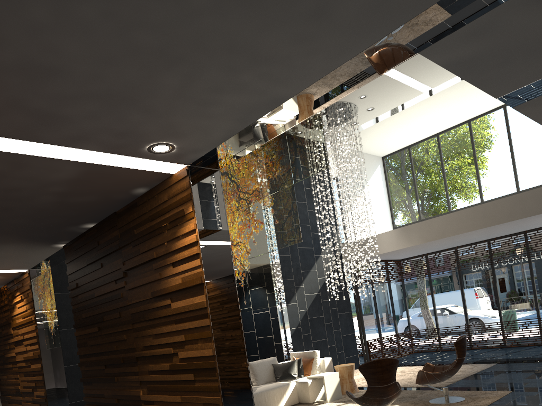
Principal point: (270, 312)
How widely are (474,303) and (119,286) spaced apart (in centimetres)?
1024

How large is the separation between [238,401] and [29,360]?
4961mm

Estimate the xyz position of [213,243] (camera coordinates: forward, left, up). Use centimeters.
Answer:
(362, 46, 54)

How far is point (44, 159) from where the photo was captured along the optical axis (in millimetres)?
3062

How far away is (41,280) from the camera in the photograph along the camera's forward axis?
681cm

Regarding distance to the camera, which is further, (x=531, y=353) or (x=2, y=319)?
(x=531, y=353)

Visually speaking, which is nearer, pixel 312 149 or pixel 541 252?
pixel 312 149

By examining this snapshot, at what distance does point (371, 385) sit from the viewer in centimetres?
515

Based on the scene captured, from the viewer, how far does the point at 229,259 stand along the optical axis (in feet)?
12.2

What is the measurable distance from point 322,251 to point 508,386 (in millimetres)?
4767

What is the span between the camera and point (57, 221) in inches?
178

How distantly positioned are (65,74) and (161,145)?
1.07m

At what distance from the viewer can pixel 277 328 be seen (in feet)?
33.0

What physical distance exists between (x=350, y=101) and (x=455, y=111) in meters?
3.14

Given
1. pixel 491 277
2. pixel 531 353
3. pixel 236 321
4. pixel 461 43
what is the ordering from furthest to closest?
1. pixel 491 277
2. pixel 531 353
3. pixel 236 321
4. pixel 461 43

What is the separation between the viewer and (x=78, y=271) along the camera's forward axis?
5328 mm

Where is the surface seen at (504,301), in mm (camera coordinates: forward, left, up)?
(11554, -5902, 277)

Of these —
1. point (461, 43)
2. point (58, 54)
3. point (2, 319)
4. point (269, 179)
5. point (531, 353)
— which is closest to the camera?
point (58, 54)

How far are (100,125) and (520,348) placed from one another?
1109 cm

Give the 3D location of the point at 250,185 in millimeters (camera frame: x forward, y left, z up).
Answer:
(4864, 223, 1358)

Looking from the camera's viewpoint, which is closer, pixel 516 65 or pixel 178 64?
pixel 178 64

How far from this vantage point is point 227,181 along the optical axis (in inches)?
202

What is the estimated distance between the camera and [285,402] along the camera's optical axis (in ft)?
25.5
